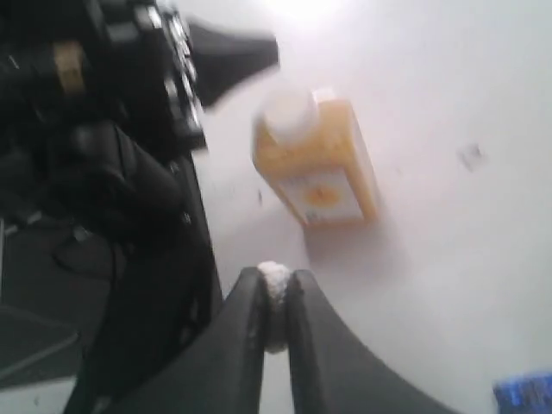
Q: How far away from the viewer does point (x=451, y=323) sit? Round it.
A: 0.35 m
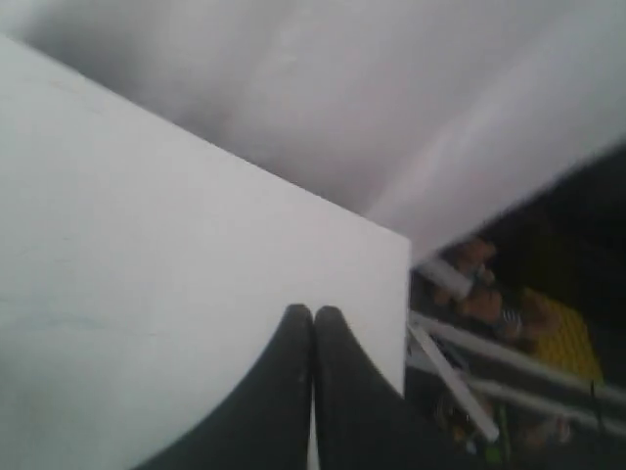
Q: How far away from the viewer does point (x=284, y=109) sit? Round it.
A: 0.62 m
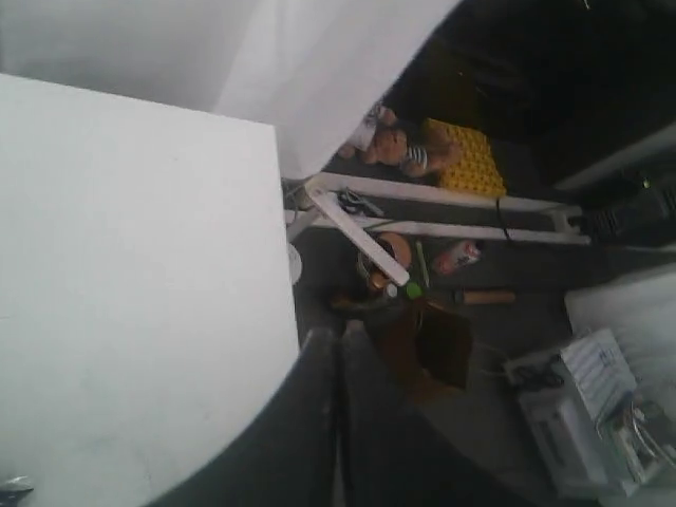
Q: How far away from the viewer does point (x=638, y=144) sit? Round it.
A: 1.85 m
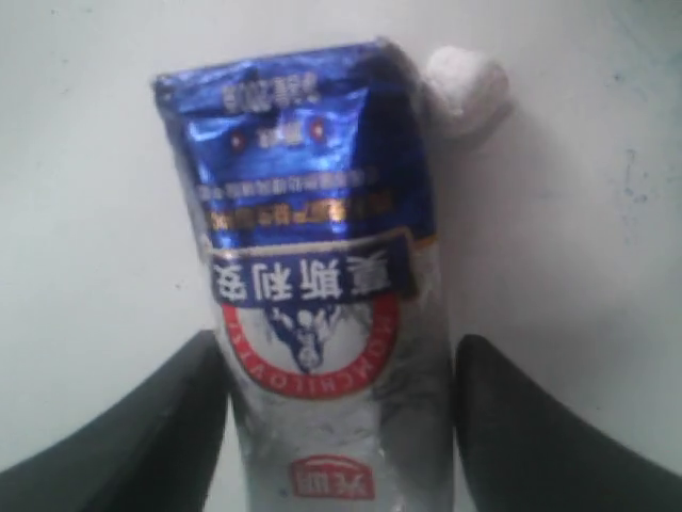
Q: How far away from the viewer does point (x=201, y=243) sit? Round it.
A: 0.10 m
